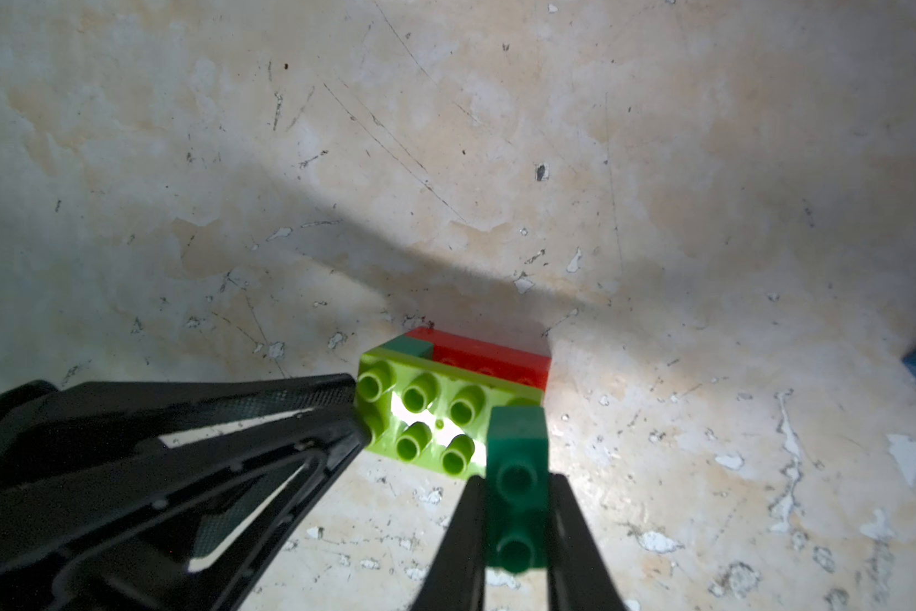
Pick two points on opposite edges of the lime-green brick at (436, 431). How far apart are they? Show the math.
Physical span ≈ 3.3 cm
Edge pixels: (427, 468), (455, 367)
Apparent span = √((455 − 427)² + (468 − 367)²) = 105 px
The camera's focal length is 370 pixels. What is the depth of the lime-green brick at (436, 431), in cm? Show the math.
Depth = focal length × physical span ÷ apparent span = 370 × 3.3 ÷ 105 = 11.6 cm
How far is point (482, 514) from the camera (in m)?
0.08
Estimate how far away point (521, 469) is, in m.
0.08
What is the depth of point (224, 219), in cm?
18.6
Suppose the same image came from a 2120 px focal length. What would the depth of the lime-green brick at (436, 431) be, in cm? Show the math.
Depth = focal length × physical span ÷ apparent span = 2120 × 3.3 ÷ 105 = 66.6 cm
